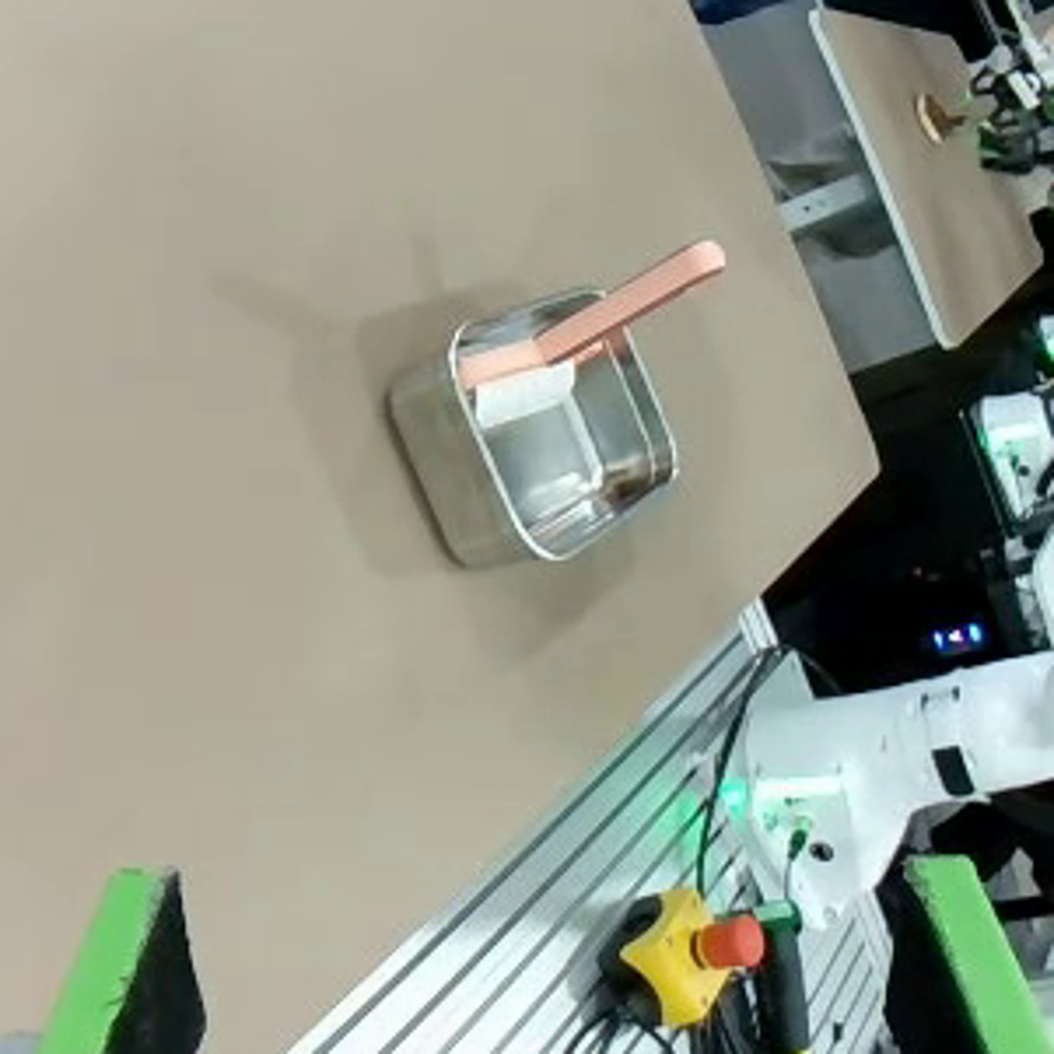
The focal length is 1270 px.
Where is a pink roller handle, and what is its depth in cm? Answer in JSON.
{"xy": [681, 271], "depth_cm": 59.8}
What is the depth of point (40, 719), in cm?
44.0
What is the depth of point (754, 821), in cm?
109.5
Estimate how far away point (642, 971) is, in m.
0.90
